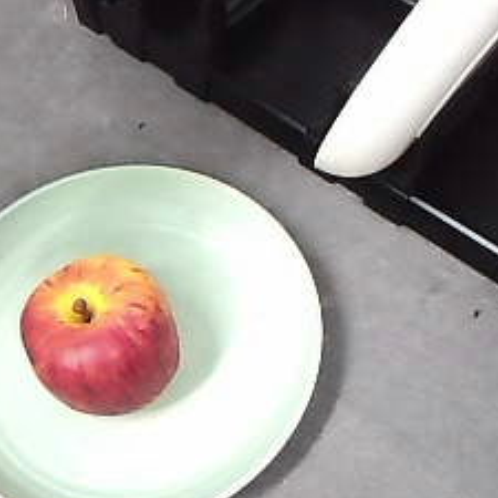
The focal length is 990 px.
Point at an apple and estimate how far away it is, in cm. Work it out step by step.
Location: (98, 322)
Endpoints: (67, 267), (137, 407)
Size in the image = sqrt((137 - 67)**2 + (407 - 267)**2) = 157 px
Actual size ~ 7.3 cm
Distance = focal length * actual size / size in the image = 990 * 7.3 / 157 = 46.0 cm
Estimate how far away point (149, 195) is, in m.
0.530
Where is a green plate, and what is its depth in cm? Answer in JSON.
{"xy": [147, 470], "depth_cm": 48.4}
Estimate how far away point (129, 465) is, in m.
0.486
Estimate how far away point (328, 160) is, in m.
0.439
